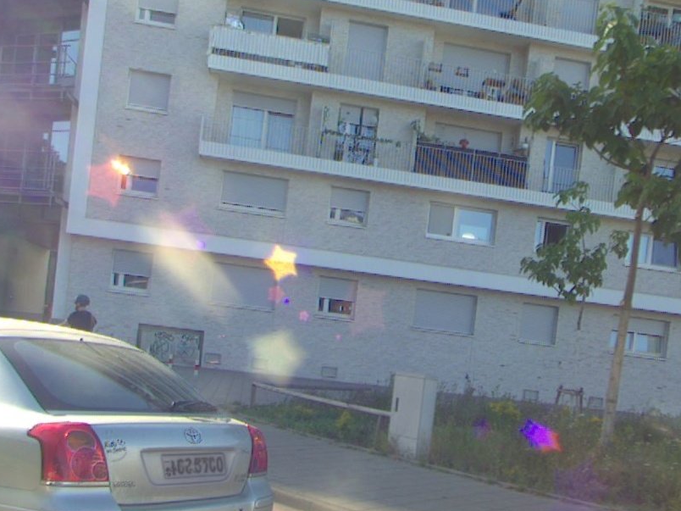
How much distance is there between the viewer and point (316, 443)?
39.8ft

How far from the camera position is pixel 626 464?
10.1 m

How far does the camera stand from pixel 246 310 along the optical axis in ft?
95.7

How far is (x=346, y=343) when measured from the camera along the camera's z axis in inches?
1158

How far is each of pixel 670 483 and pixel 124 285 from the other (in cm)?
2232

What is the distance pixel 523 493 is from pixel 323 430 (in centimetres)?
456

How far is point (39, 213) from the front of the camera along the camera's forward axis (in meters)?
29.9

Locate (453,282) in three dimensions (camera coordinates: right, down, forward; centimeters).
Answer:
(399, 95, 2940)

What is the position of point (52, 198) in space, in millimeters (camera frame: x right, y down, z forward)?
(-9125, -1670, 27463)

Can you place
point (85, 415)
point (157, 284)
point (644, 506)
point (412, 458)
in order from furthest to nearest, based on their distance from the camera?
point (157, 284) → point (412, 458) → point (644, 506) → point (85, 415)

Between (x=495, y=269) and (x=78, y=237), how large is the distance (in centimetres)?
1440

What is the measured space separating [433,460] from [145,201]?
19798 mm

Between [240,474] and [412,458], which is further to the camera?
[412,458]

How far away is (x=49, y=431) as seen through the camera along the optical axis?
3847 millimetres

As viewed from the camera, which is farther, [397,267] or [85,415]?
[397,267]

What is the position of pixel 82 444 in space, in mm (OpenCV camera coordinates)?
(-1164, 824, 3750)

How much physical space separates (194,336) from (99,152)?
6608 millimetres

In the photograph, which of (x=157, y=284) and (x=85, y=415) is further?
(x=157, y=284)

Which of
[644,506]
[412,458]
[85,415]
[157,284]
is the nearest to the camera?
[85,415]

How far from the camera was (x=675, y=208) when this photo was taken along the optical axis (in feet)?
34.5

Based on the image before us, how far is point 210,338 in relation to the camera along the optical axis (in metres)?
29.0

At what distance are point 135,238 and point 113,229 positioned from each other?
2.42 ft

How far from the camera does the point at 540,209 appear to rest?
30.0 metres
